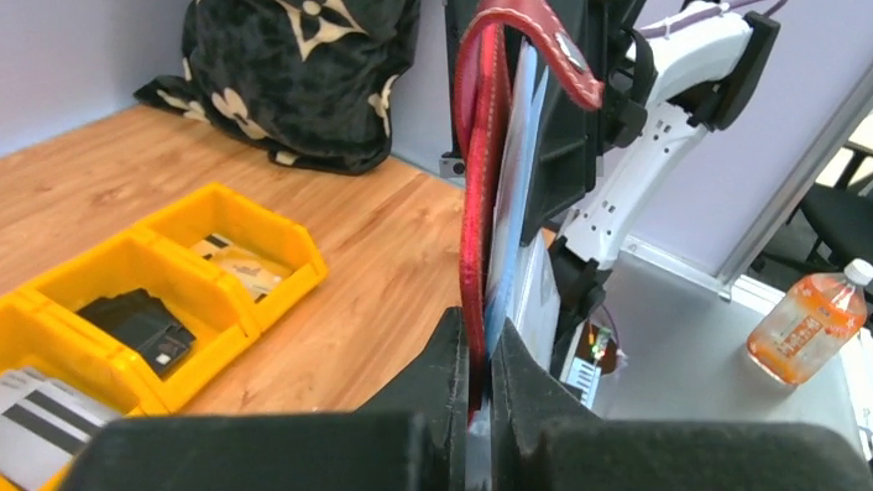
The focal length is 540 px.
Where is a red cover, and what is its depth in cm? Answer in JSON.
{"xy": [511, 4], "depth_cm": 10.6}
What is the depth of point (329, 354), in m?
0.61
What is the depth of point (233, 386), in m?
0.56
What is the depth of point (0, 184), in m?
0.67
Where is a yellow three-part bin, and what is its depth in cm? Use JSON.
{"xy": [27, 329], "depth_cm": 48.9}
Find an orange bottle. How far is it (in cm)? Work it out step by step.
Location: (814, 322)
Edges: (764, 370), (870, 264)
Apparent span = √((870 − 764)² + (370 − 264)²) = 150 px
Real span ≈ 20.2 cm
Distance = focal length × real span ÷ apparent span = 540 × 20.2 ÷ 150 = 72.7 cm
